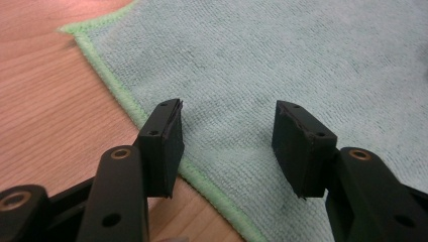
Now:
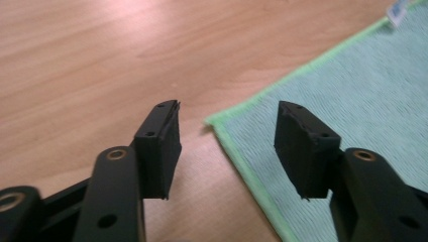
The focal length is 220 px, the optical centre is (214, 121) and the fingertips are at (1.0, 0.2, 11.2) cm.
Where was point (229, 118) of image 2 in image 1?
[94, 27]
